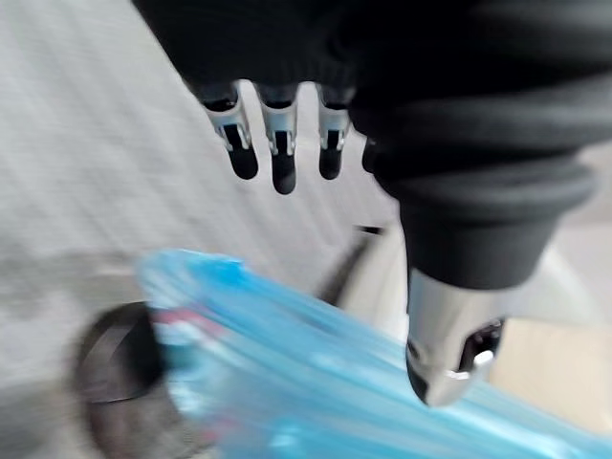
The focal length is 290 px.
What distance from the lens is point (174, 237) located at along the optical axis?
2.030 ft

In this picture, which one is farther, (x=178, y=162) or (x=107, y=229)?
(x=178, y=162)

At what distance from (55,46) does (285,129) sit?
24.88 inches

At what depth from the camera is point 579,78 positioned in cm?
3.9

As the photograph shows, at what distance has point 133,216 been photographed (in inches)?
22.01

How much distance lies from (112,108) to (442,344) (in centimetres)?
71.0

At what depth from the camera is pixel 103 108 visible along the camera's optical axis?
55.1 centimetres

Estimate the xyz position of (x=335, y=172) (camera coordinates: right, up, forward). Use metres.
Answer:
(0.013, 0.043, 0.195)

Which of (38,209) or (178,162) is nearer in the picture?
(38,209)

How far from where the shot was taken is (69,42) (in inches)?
20.60

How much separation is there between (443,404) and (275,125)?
13.4 cm

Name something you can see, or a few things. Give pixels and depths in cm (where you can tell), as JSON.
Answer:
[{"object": "bin", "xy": [111, 368], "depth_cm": 48.0}, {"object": "bag", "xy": [316, 382]}]

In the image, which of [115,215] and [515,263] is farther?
[115,215]

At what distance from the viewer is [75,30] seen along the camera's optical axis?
0.53 meters

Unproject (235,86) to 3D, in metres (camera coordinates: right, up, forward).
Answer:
(-0.028, 0.051, 0.100)

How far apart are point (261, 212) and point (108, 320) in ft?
1.43

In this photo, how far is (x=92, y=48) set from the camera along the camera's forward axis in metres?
0.55

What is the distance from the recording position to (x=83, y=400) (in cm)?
46.1
